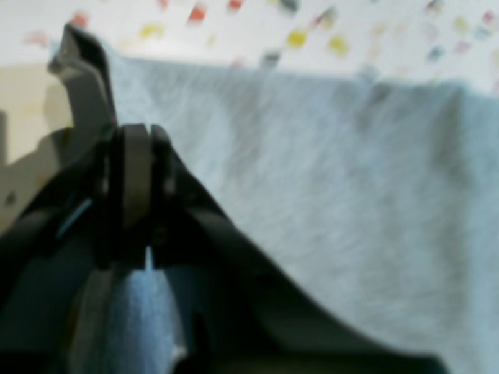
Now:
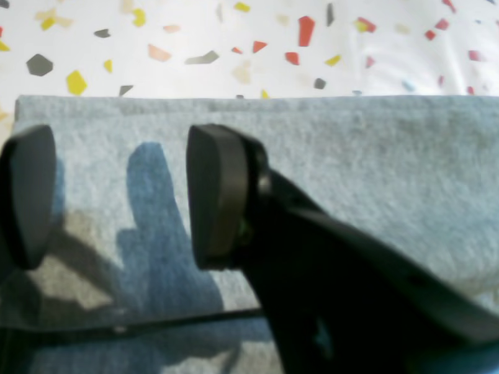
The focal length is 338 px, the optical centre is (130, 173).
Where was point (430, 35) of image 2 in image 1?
out of view
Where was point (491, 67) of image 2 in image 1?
out of view
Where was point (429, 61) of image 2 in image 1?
out of view
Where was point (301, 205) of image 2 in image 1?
on the gripper
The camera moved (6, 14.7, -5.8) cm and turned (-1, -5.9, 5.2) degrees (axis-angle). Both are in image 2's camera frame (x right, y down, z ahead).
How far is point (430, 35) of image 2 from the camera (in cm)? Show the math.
Same point in image 1: out of view, so can't triangulate
Depth ≈ 18.6 cm
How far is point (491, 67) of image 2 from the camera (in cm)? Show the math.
Same point in image 1: out of view, so can't triangulate
Depth ≈ 18.0 cm
